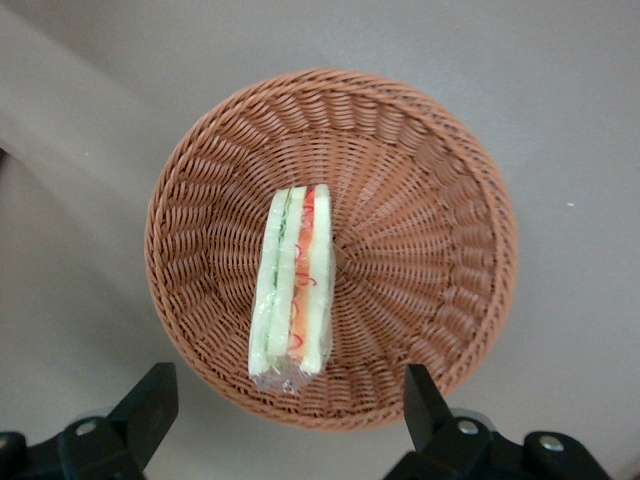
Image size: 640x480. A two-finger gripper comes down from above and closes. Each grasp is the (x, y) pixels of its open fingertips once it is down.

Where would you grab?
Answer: [[240, 315], [343, 303]]

